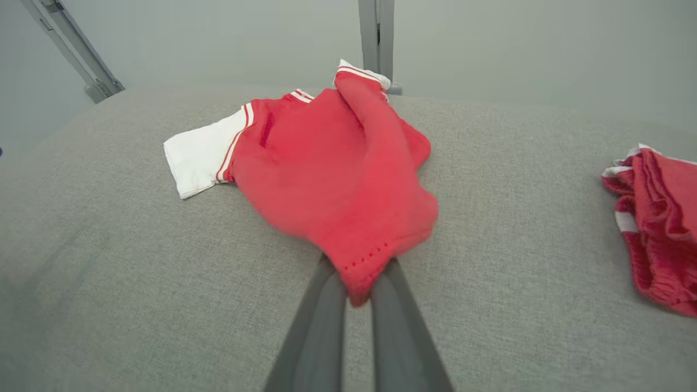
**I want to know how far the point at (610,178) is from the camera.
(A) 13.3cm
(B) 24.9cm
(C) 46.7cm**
(B)

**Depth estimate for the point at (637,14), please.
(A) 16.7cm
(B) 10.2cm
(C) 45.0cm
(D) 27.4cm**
(C)

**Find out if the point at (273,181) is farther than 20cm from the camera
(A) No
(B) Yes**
(B)

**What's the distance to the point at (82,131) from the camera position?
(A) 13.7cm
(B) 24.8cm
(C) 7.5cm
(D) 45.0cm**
(D)

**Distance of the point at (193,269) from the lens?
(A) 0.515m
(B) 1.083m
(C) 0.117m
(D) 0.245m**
(D)

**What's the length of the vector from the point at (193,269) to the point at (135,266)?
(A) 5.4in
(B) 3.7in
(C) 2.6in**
(C)

